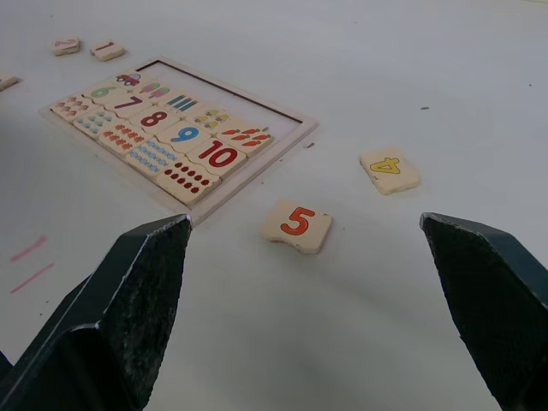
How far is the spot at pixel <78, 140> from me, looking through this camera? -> Roughly 25.4 cm
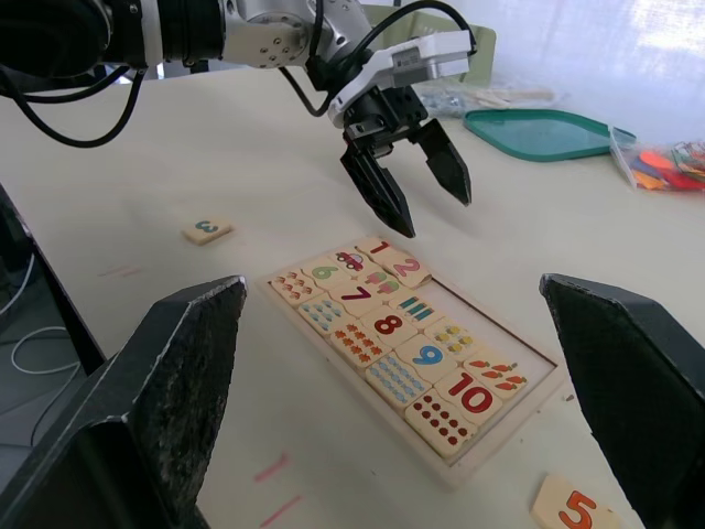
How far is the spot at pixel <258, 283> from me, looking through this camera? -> Roughly 33.6 cm
